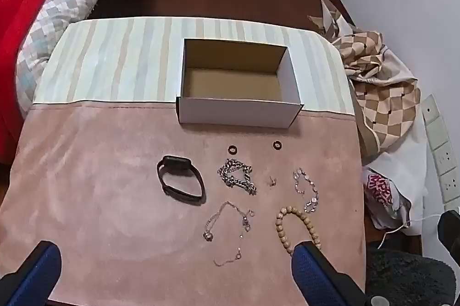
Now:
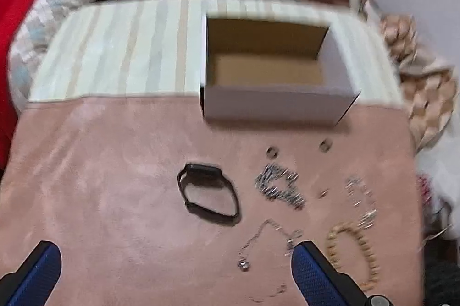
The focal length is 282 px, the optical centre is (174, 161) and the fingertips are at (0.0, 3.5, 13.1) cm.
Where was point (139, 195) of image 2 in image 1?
[126, 180]
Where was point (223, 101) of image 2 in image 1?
[194, 109]
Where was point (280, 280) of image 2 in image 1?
[236, 249]
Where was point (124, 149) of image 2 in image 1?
[114, 144]
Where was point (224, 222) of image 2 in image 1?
[193, 202]
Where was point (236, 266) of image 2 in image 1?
[201, 236]
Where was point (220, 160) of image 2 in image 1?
[191, 154]
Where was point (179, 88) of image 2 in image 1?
[160, 96]
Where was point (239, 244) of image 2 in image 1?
[204, 219]
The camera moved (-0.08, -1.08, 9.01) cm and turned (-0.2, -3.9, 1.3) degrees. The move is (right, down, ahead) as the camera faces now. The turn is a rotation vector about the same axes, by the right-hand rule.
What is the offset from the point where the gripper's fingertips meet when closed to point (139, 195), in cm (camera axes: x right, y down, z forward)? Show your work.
Same point in image 1: (126, 180)
Lens distortion: small
Corrected for the turn = (126, 180) rotated by (0.2, 3.9, -1.3) degrees = (146, 180)
Parallax in y = 180 - 195 = -15 px
Pixels from centre = 180 - 161 = 19 px
Depth = (focal length * move down - pixels from centre * move ahead) / parallax = (282 * (-1.08) - 19 * 9.01) / (-15) = (-304.56 - 171.19) / (-15) = -475.75 / (-15) = 31.7 cm
Right of the camera = (x - centre x) * depth / focal length = (139 - 174) * 31.7 / 282 = -3.9 cm
Down from the camera = (y - centre y) * depth / focal length = (195 - 161) * 31.7 / 282 = 3.8 cm
Offset = (right, down, depth) - fingertips = (-3.9, 3.8, 31.7) - (0.0, 3.5, 13.1) = (-3.9, 0.3, 18.6) cm
Would the fingertips close on that exact spot? no
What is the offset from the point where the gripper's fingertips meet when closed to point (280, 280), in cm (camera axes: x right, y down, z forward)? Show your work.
Same point in image 1: (236, 249)
Lens distortion: too large to triangulate
Depth ≈ 26.4 cm
Right of the camera ≈ 11.2 cm
Down from the camera ≈ 12.6 cm
Offset = (right, down, depth) - fingertips = (11.2, 12.6, 26.4) - (0.0, 3.5, 13.1) = (11.2, 9.1, 13.3) cm
Would the fingertips close on that exact spot? no
